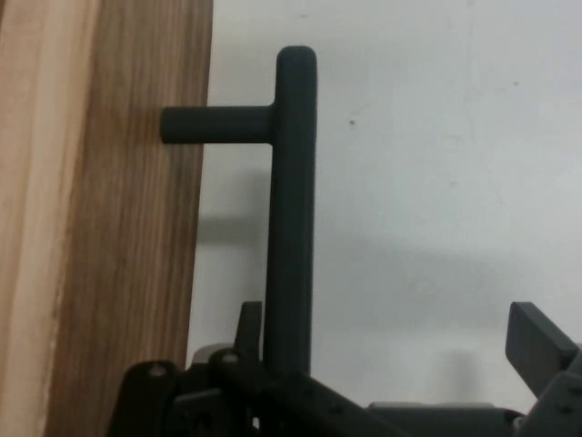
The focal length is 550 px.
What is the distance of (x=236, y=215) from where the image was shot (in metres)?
0.265

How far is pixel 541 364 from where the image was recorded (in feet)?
0.493

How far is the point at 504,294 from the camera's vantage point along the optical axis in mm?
237

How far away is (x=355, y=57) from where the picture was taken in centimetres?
27.9

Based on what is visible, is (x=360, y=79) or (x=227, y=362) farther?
(x=360, y=79)

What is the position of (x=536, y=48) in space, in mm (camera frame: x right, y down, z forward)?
(118, -81, 266)

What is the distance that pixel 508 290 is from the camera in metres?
0.237

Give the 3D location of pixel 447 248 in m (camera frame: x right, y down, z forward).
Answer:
(0.070, 0.013, 0.246)

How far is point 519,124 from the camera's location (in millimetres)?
257

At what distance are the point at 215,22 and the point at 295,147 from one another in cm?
16.7

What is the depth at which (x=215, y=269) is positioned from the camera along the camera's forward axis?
25.9cm

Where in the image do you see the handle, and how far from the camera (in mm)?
(291, 209), 153 mm

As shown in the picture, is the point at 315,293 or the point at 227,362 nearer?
the point at 227,362

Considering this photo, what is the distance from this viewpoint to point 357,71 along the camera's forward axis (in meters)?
0.277

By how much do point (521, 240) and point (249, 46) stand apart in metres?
0.165

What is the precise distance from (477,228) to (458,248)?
13mm

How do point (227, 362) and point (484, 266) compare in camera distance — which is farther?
point (484, 266)

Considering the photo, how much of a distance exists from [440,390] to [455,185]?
9.1 centimetres
